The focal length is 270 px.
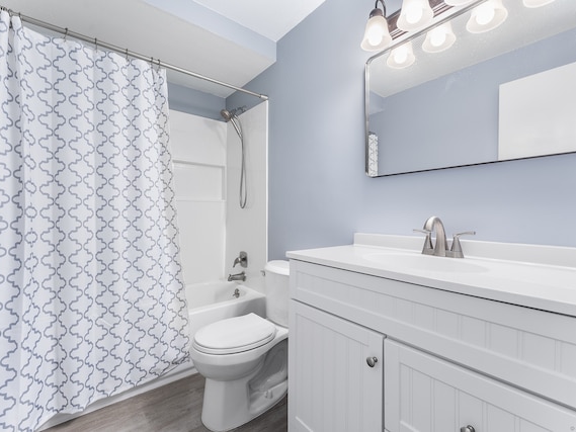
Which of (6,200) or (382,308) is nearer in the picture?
(382,308)

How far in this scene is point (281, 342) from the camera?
5.41 feet

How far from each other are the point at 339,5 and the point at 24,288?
217 cm

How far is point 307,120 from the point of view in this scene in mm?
1779

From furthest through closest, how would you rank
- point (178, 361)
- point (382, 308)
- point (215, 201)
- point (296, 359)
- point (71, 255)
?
point (215, 201)
point (178, 361)
point (71, 255)
point (296, 359)
point (382, 308)

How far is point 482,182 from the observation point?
101cm

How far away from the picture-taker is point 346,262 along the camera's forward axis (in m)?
0.91

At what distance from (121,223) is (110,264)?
23cm

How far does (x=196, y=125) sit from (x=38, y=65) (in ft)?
3.99

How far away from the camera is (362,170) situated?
56.5 inches

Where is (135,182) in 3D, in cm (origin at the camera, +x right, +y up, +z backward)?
(-88, 19, -159)

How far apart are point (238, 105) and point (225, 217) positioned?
109 cm

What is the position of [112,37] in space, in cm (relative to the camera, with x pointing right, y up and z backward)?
(-116, 119, -183)

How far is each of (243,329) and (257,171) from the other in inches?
50.2

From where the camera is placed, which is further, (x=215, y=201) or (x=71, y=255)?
(x=215, y=201)

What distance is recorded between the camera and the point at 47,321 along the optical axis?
1357mm

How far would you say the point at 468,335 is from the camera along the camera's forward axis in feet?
2.01

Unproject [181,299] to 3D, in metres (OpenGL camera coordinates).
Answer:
(-0.66, -0.53, -1.71)

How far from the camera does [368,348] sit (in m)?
0.84

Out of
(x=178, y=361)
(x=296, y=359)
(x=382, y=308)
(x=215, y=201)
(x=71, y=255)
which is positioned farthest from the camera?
(x=215, y=201)

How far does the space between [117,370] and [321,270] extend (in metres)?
1.37

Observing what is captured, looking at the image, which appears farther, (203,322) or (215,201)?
(215,201)

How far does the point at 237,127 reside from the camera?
247 centimetres
